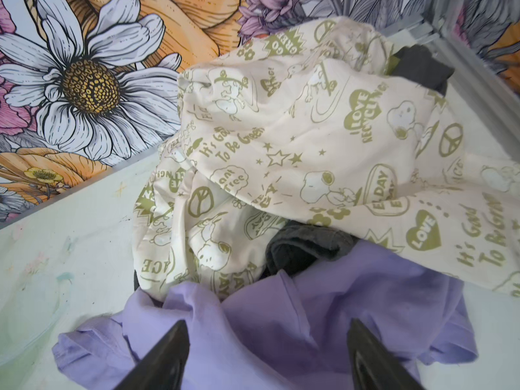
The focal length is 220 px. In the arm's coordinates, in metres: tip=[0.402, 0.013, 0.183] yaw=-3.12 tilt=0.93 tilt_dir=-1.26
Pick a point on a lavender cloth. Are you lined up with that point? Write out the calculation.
Lavender cloth: at (420, 318)
Where the gripper would land, going straight down: (322, 314)
Gap right in the image ≈ 0.082 m
Gap up in the image ≈ 0.000 m
Image right, in the arm's axes = (cos(yaw), sin(yaw)) = (cos(-3.12), sin(-3.12)) = (-1.000, -0.022)
Image up, in the arm's axes = (-sin(yaw), cos(yaw)) = (0.022, -1.000)
Move = gap right × image right + gap up × image up = 0.082 × (-1.000, -0.022) + 0.000 × (0.022, -1.000) = (-0.082, -0.002) m
Goal = tip + move = (0.402, 0.013) + (-0.082, -0.002) = (0.320, 0.011) m
Distance to move = √((-0.082)² + (-0.002)²) = 0.082 m
Lined up (within 0.02 m)? 0.082 ≥ 0.02, so no
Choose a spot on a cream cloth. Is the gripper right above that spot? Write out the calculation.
Cream cloth: at (309, 138)
Where the gripper would land, going straight down: (322, 314)
Gap right in the image ≈ 0.017 m, ignoring height (the point only appears left of the landing spot because of the viewpoint)
Gap up in the image ≈ 0.153 m
Image right, in the arm's axes = (cos(yaw), sin(yaw)) = (cos(-3.12), sin(-3.12)) = (-1.000, -0.022)
Image up, in the arm's axes = (-sin(yaw), cos(yaw)) = (0.022, -1.000)
Move = gap right × image right + gap up × image up = 0.017 × (-1.000, -0.022) + 0.153 × (0.022, -1.000) = (-0.014, -0.153) m
Goal = tip + move = (0.402, 0.013) + (-0.014, -0.153) = (0.388, -0.140) m
Distance to move = √((-0.014)² + (-0.153)²) = 0.154 m
Lined up (within 0.02 m)? 0.154 ≥ 0.02, so no
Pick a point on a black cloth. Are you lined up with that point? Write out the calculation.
Black cloth: at (417, 67)
Where the gripper would land, going straight down: (322, 314)
Gap right in the image ≈ 0.140 m
Gap up in the image ≈ 0.240 m
Image right, in the arm's axes = (cos(yaw), sin(yaw)) = (cos(-3.12), sin(-3.12)) = (-1.000, -0.022)
Image up, in the arm's axes = (-sin(yaw), cos(yaw)) = (0.022, -1.000)
Move = gap right × image right + gap up × image up = 0.140 × (-1.000, -0.022) + 0.240 × (0.022, -1.000) = (-0.135, -0.243) m
Goal = tip + move = (0.402, 0.013) + (-0.135, -0.243) = (0.267, -0.230) m
Distance to move = √((-0.135)² + (-0.243)²) = 0.278 m
Lined up (within 0.02 m)? 0.278 ≥ 0.02, so no
